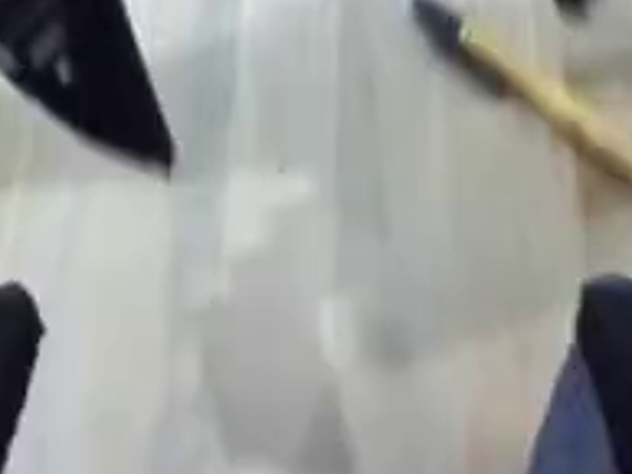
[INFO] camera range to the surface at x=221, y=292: 454 mm
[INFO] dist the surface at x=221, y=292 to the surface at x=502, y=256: 106 mm
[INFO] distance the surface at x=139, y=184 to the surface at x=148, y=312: 62 mm
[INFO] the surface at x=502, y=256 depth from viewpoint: 431 mm
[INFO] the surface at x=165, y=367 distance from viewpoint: 442 mm
